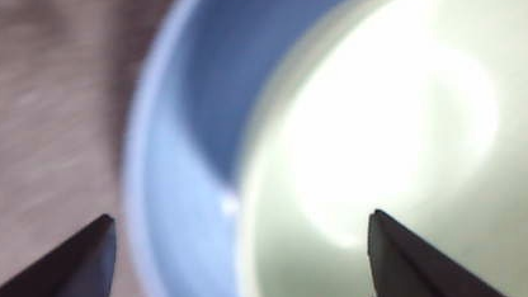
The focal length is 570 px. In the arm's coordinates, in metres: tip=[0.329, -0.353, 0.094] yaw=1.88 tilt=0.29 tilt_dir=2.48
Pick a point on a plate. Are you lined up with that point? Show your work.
Plate: at (211, 103)
Spot straight below the gripper: (240, 214)
Offset right in the image ≈ 0.004 m
Offset up in the image ≈ 0.015 m
Image right, in the arm's axes = (cos(yaw), sin(yaw)) = (cos(1.88), sin(1.88)) = (-0.304, 0.953)
Image up, in the arm's axes = (-sin(yaw), cos(yaw)) = (-0.953, -0.304)
Move = offset right × image right + offset up × image up = 0.004 × (-0.304, 0.953) + 0.015 × (-0.953, -0.304) = (-0.016, -0.001) m
New position = tip + move = (0.329, -0.353) + (-0.016, -0.001) = (0.313, -0.354) m
Distance to move = √((-0.016)² + (-0.001)²) = 0.016 m
Lined up (within 0.02 m)? 0.016 < 0.02, so yes
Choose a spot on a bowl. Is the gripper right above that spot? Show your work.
Bowl: at (451, 168)
Spot straight below the gripper: (240, 214)
Offset right in the image ≈ 0.093 m
Offset up in the image ≈ -0.016 m (as if seen from straight overhead; perspective puts the point's pixel above the landing spot)
Image right, in the arm's axes = (cos(yaw), sin(yaw)) = (cos(1.88), sin(1.88)) = (-0.304, 0.953)
Image up, in the arm's axes = (-sin(yaw), cos(yaw)) = (-0.953, -0.304)
Move = offset right × image right + offset up × image up = 0.093 × (-0.304, 0.953) + (-0.016) × (-0.953, -0.304) = (-0.013, 0.093) m
New position = tip + move = (0.329, -0.353) + (-0.013, 0.093) = (0.316, -0.260) m
Distance to move = √((-0.013)² + 0.093²) = 0.094 m
Lined up (within 0.02 m)? 0.094 ≥ 0.02, so no
